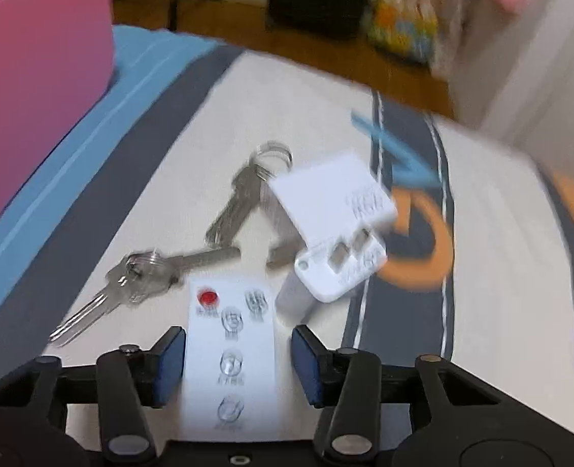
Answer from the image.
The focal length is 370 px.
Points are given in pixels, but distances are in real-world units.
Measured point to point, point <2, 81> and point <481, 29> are 1466mm apart.
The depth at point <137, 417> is 61mm.
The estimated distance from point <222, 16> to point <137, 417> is 1509mm.
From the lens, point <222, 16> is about 1275mm away.
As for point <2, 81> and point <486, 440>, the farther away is point <2, 81>.
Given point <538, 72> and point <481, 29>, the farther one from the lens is point <481, 29>.
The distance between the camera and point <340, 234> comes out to 176mm.
